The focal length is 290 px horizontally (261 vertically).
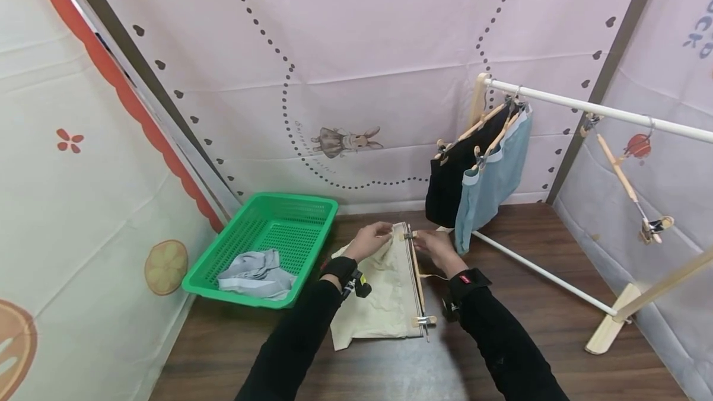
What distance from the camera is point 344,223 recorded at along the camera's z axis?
0.87 m

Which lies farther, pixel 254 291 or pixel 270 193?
pixel 270 193

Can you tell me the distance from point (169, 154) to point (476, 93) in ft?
2.24

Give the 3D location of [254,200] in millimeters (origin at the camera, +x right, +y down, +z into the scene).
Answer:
(-293, 2, 865)

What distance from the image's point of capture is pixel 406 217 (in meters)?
0.89

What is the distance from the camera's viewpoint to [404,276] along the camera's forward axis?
667 millimetres

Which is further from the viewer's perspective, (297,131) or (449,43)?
(297,131)

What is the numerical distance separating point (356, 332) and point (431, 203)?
342 millimetres

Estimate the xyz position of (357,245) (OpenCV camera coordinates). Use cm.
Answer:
(0.3, 10.4, 59.4)

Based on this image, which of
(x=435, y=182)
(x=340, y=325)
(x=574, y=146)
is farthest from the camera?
(x=574, y=146)

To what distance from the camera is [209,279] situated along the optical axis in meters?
0.72

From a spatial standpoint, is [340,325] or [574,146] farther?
[574,146]

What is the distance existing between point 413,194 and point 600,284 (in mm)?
508

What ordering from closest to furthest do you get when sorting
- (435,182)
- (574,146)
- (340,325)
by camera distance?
1. (435,182)
2. (340,325)
3. (574,146)

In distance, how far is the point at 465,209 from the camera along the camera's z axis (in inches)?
20.09

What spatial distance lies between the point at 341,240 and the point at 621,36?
797 millimetres

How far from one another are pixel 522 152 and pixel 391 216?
1.354 feet

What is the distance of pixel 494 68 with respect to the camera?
607mm

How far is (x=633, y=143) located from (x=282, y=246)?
85.4 cm

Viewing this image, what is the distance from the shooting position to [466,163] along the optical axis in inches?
22.26

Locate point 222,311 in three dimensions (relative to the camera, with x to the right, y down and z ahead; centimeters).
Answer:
(-33.1, 30.7, 74.1)

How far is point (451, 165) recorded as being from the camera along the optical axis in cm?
54.1

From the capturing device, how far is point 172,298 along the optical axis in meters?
0.67
